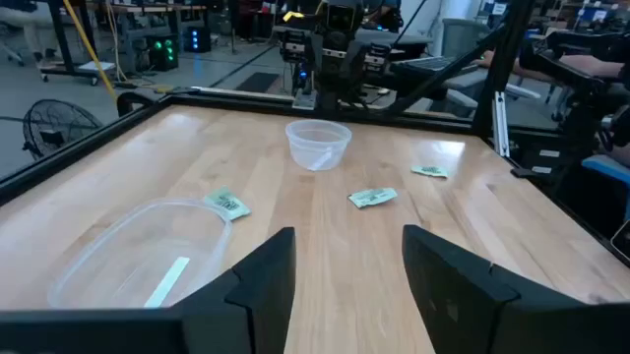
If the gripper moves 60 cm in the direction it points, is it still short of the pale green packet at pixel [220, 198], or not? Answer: Nope.
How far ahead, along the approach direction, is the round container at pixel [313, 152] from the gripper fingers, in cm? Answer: 38.9 cm.
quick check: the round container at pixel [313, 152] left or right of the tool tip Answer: Left.
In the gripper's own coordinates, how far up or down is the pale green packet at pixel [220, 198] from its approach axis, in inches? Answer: 4.3 in down.
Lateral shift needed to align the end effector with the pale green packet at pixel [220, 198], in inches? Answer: 5.5 in left.
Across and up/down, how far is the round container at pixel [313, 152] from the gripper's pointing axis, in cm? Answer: 1.8 cm left, then 7.5 cm down.
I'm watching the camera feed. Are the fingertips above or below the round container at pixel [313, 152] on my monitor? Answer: Below.
